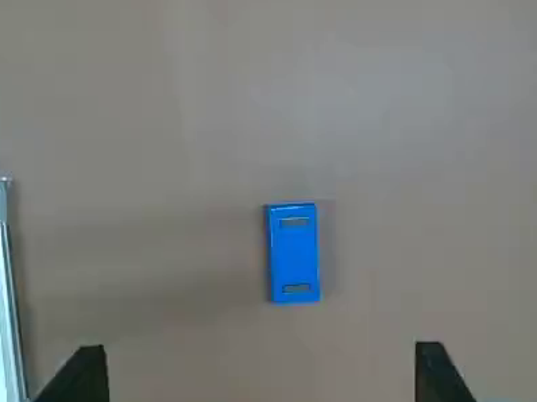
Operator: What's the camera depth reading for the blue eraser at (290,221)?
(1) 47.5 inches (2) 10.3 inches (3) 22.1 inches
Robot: (3) 22.1 inches
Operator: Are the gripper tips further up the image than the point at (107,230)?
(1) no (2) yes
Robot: (1) no
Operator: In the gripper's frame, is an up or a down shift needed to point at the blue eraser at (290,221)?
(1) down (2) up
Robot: (1) down
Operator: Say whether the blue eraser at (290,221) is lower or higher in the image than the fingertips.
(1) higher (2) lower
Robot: (1) higher
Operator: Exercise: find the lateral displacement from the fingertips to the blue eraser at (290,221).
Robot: Right: 0.1 inches.
